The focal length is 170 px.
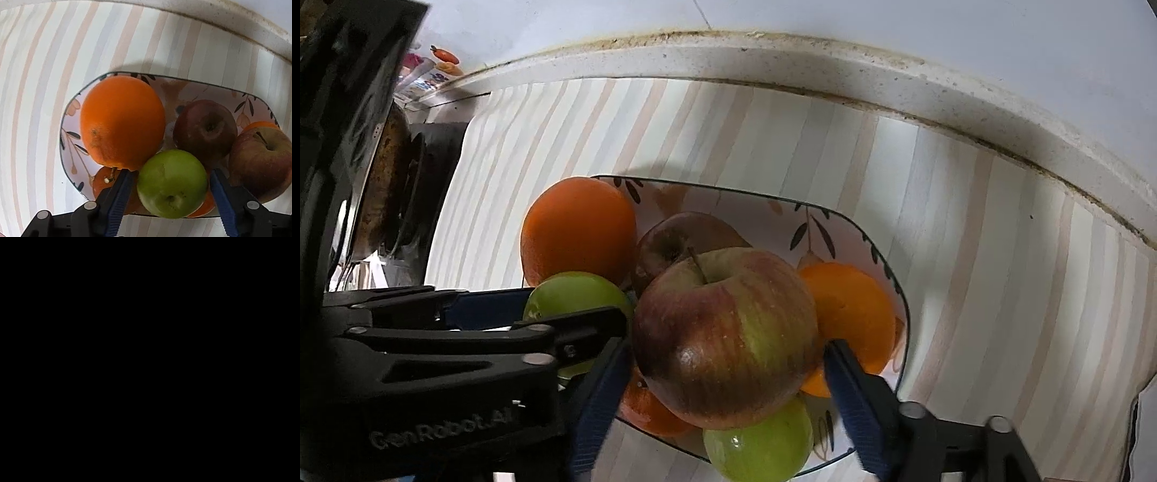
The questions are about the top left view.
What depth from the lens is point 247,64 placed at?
7.75 inches

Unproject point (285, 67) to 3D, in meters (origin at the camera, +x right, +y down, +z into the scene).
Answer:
(0.216, -0.086, 0.194)

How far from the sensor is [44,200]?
8.10 inches

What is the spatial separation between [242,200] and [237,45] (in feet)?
0.681

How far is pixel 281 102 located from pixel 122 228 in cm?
30.1

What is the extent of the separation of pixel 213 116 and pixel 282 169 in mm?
74

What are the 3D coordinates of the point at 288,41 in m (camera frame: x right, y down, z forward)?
(0.189, -0.111, 0.154)

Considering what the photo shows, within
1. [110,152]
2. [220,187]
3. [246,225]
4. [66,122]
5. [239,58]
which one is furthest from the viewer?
[239,58]

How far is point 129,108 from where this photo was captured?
0.125 m

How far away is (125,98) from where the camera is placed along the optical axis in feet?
0.413

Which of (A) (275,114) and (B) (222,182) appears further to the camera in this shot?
(A) (275,114)

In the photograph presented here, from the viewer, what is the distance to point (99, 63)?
0.201m

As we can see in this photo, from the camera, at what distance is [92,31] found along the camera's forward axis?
200 mm

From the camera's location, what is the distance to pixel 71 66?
0.201m

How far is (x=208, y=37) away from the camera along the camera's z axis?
0.197 m

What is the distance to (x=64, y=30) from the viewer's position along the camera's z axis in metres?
0.200

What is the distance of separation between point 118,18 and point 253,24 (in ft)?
0.576

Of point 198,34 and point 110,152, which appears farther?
point 198,34

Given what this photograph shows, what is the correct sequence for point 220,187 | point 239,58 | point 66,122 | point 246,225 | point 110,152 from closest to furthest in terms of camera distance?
point 246,225, point 220,187, point 110,152, point 66,122, point 239,58

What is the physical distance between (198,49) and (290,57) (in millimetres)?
159

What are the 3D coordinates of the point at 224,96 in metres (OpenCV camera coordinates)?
(0.087, -0.025, 0.177)

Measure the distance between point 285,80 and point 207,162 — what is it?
197 mm
